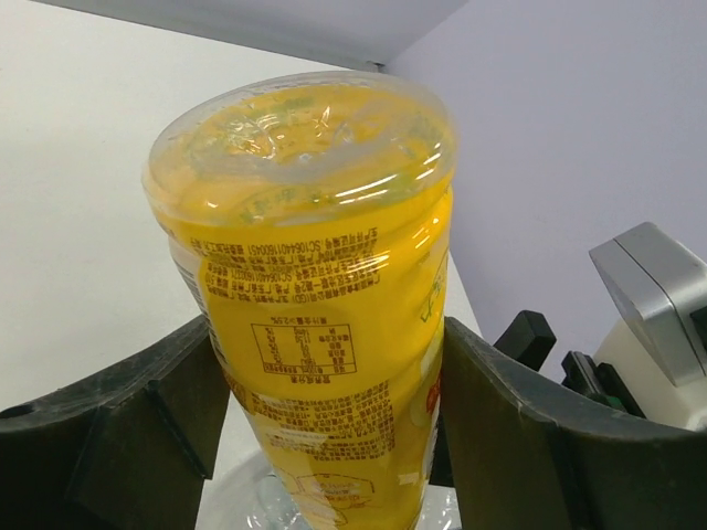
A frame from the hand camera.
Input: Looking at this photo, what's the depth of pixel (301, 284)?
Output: 86 millimeters
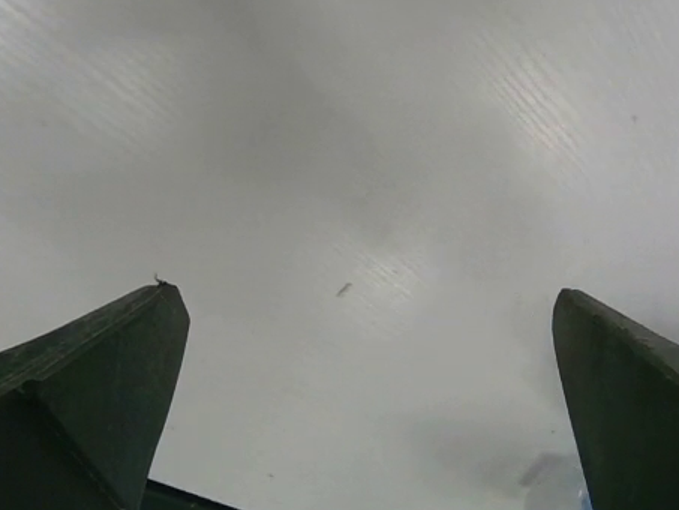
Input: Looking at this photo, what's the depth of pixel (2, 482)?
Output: 86 millimeters
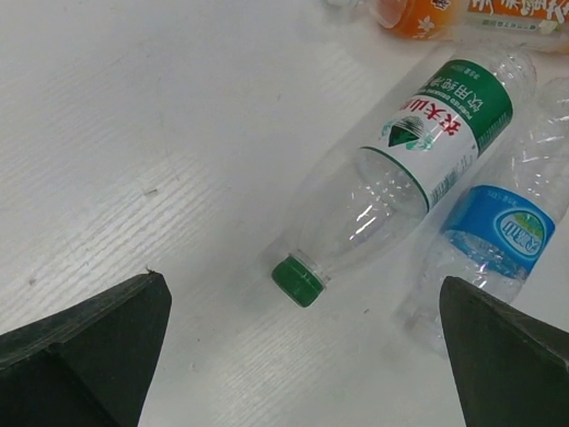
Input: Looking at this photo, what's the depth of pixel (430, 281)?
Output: 345 millimeters
